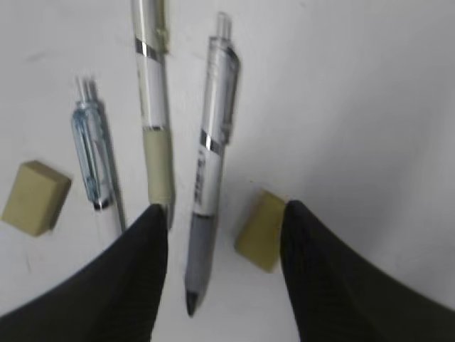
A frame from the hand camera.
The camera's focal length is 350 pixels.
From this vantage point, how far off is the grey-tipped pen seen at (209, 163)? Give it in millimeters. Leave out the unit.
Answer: 167
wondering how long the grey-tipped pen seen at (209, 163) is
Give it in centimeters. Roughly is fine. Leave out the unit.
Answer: 14
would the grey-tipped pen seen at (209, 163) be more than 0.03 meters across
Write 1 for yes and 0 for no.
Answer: 0
